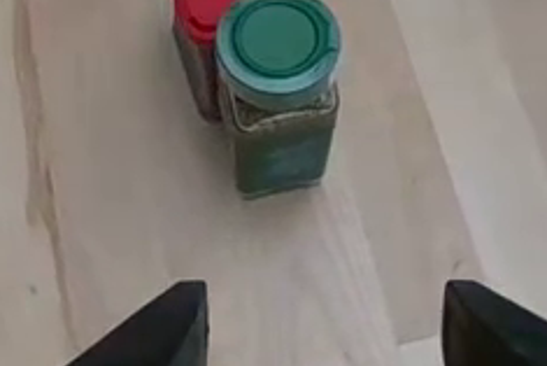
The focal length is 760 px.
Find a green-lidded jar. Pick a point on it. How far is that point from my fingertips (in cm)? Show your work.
Where the fingertips would meet: at (326, 307), depth ≈ 10.9 cm
Green-lidded jar: at (278, 26), depth ≈ 27.0 cm
Forward = object depth − fingertip depth = 27.0 − 10.9 = 16.1 cm
Right of the fingertips ≈ -0.2 cm
Down from the fingertips ≈ -7.3 cm
Straight-line distance = √(forward² + right² + down²) = √(16.1² + (-0.2)² + (-7.3)²) = 17.7 cm
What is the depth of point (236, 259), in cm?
34.9
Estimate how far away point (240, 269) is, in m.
0.347
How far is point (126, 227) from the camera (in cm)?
35.4
